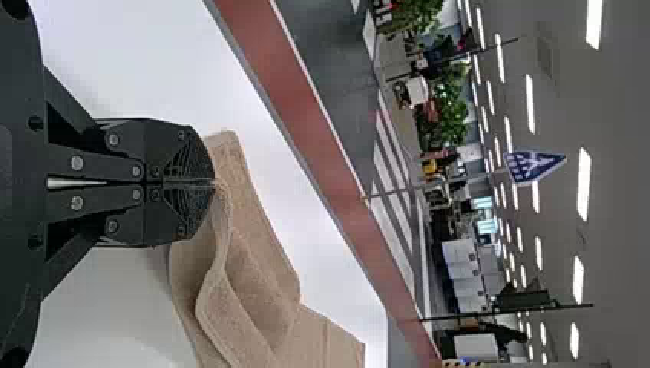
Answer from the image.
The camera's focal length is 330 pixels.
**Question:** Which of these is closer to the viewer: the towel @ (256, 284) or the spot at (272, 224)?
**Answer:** The towel @ (256, 284)

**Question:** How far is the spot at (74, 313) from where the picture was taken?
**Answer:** Around 230 mm

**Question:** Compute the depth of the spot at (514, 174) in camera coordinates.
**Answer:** Around 3076 mm

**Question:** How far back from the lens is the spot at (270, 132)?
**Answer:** Around 547 mm

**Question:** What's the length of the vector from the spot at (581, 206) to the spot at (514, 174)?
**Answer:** Around 2532 mm

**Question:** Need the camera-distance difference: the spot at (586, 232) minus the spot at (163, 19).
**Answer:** Around 4475 mm

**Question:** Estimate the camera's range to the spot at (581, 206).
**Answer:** Around 4694 mm

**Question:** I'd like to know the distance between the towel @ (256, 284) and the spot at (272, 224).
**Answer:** Around 108 mm

